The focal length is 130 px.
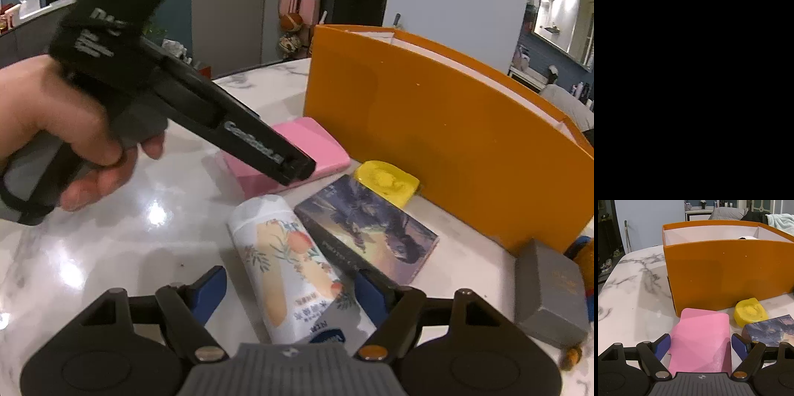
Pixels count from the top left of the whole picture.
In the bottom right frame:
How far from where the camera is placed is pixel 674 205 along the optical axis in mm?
1426

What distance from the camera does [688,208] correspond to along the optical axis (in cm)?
172.8

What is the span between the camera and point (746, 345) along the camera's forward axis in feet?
0.336

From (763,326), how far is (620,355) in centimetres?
16.8

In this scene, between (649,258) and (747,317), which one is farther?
(649,258)

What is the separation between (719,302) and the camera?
0.206 m

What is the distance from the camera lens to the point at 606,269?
2190 mm

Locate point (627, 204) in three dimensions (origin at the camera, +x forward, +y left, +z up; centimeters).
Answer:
(122.6, 89.2, 122.4)

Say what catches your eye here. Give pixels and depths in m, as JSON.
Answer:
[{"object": "pink foam block", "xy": [701, 336], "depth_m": 0.149}, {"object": "picture box", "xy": [774, 331], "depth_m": 0.153}, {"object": "orange box", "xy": [737, 274], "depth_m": 0.179}]

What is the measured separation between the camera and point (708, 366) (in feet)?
0.367

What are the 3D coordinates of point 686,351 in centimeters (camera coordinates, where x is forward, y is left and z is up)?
(13.4, 1.1, -5.7)

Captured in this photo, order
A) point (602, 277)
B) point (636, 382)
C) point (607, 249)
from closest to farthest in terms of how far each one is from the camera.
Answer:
point (636, 382) → point (602, 277) → point (607, 249)

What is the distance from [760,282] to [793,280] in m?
0.099

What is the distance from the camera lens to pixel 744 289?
0.201 metres

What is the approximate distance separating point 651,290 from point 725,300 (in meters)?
0.160

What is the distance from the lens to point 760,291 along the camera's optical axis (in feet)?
0.704

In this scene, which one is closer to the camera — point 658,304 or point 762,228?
point 658,304
